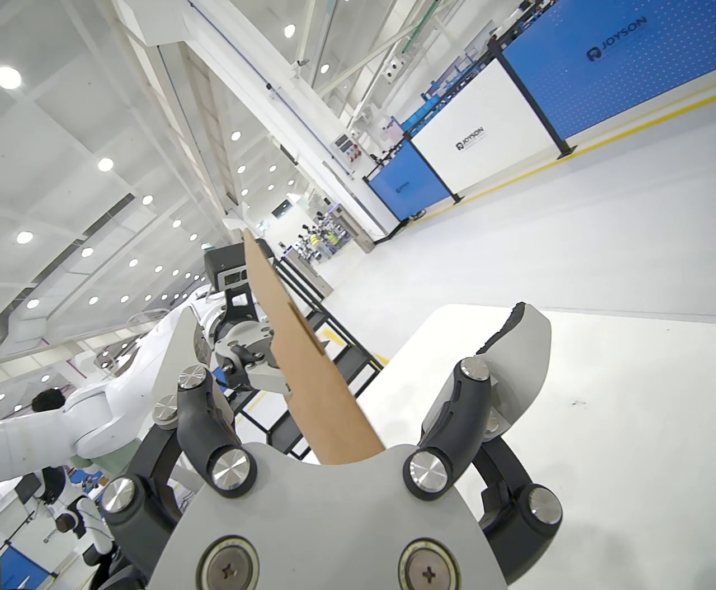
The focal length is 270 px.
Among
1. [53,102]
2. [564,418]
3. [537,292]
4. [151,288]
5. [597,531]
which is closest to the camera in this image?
[597,531]

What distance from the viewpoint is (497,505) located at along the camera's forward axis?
0.07 meters

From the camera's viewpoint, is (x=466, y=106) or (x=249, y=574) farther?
(x=466, y=106)

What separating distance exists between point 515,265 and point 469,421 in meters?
1.98

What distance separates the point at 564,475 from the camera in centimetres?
24.9

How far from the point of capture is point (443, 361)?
50.9cm

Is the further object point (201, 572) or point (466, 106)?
point (466, 106)

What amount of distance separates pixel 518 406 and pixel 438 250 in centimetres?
298.1

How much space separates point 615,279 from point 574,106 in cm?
175.1

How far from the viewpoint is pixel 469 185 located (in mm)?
3230

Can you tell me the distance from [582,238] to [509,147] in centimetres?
167.3

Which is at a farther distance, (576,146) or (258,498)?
(576,146)

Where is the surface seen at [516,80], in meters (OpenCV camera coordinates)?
(1.520, -1.801, 2.045)

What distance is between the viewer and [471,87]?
2.39 meters

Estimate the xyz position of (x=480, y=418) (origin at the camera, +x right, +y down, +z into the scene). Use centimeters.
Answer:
(3.8, 3.3, 6.9)

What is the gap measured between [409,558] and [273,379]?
204mm

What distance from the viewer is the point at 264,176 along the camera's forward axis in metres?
5.49

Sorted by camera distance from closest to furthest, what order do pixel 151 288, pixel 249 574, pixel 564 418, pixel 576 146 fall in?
1. pixel 249 574
2. pixel 564 418
3. pixel 576 146
4. pixel 151 288

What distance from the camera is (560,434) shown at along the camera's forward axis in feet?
0.91

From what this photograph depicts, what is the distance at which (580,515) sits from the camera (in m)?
0.22

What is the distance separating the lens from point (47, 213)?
10.616ft

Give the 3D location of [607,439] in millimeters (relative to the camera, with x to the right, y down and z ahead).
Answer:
(271, 144, 241)

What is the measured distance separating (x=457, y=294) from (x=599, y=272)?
0.89 meters
